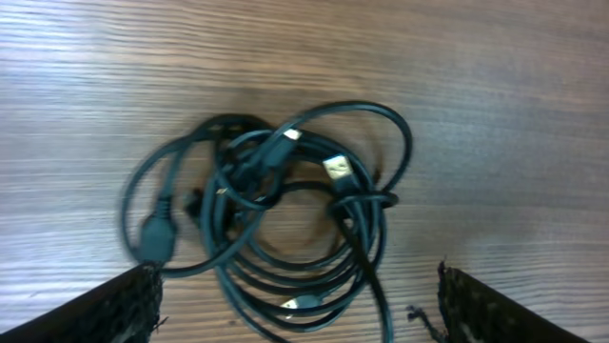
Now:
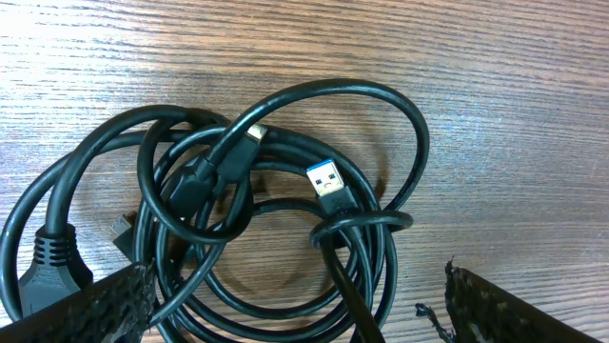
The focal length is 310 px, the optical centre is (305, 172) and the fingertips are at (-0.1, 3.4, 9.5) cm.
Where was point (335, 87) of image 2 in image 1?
[348, 105]
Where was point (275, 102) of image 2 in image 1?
[307, 116]
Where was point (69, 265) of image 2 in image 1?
[169, 219]
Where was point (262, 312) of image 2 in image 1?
[286, 265]
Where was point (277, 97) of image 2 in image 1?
[309, 112]
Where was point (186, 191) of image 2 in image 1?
[243, 173]
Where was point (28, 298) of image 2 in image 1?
[144, 239]
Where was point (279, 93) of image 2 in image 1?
[310, 110]
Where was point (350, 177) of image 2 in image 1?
[354, 167]
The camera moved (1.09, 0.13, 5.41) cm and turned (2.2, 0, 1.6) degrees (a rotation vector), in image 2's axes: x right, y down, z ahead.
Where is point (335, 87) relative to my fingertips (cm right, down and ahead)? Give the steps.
Match in image 1: (348, 105)
Lens distortion: small
With the camera's turn undone = (348, 105) rotated by (-2.2, 0, -1.6) degrees = (346, 116)
Parallax in y = 116 - 87 = 29 px
Pixels from centre = 116 - 172 = -56 px
Depth = (focal length * move down - pixels from centre * move ahead) / parallax = (310 * 0.13 - (-56) * 5.41) / 29 = (40.3 - (-302.96)) / 29 = 343.26 / 29 = 11.8 cm
Right of the camera = (x - centre x) * depth / focal length = (335 - 305) * 11.8 / 310 = 1.1 cm
Down from the camera = (y - centre y) * depth / focal length = (87 - 172) * 11.8 / 310 = -3.2 cm
Offset = (right, down, depth) - fingertips = (1.1, -3.2, 11.8) - (-0.1, 3.4, 9.5) = (1.2, -6.6, 2.3) cm
Between the fingers? no
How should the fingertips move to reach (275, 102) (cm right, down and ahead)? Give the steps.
Match in image 1: (307, 116)
Lens distortion: small
With the camera's turn undone = (307, 116) rotated by (-2.2, 0, -1.6) degrees = (306, 128)
Parallax in x = 306 - 275 = 31 px
Pixels from centre = 306 - 305 = 1 px
Depth = (focal length * move right - pixels from centre * move ahead) / parallax = (310 * 1.09 - 1 * 5.41) / 31 = (337.9 - 5.41) / 31 = 332.49 / 31 = 10.7 cm
Right of the camera = (x - centre x) * depth / focal length = (275 - 305) * 10.7 / 310 = -1.0 cm
Down from the camera = (y - centre y) * depth / focal length = (102 - 172) * 10.7 / 310 = -2.4 cm
Offset = (right, down, depth) - fingertips = (-1.0, -2.4, 10.7) - (-0.1, 3.4, 9.5) = (-0.9, -5.8, 1.2) cm
Between the fingers? no
